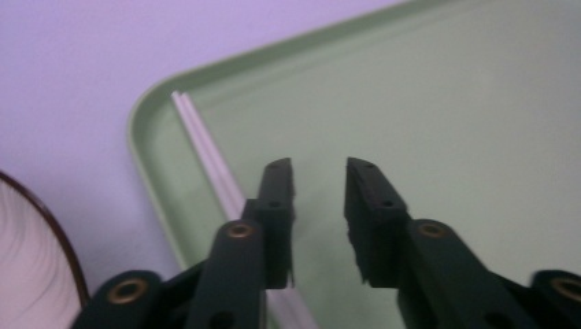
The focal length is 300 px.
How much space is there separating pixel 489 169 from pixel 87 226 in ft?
0.633

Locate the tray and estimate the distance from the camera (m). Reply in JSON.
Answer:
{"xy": [444, 103], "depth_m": 0.176}

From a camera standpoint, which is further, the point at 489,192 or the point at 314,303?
the point at 489,192

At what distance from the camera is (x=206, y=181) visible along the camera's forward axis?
133mm

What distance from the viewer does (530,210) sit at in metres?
0.146

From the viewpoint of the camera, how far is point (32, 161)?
13.1 cm

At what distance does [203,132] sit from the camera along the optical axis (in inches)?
5.66

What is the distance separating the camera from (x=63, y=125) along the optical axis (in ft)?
0.466

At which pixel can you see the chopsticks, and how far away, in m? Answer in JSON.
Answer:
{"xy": [206, 147], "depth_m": 0.140}

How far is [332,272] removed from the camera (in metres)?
0.120

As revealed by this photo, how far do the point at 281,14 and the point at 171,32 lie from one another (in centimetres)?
7.4

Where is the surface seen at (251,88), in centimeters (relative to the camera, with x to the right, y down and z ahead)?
(-2.1, -4.2, 16.2)

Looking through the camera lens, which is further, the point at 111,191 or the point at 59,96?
the point at 59,96

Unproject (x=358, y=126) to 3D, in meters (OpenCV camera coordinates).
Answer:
(0.036, -0.020, 0.159)

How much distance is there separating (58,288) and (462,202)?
0.167 m

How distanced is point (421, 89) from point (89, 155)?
0.182 metres

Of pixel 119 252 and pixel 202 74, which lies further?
pixel 202 74

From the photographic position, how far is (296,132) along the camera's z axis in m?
0.152

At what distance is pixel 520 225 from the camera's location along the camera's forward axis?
141 mm
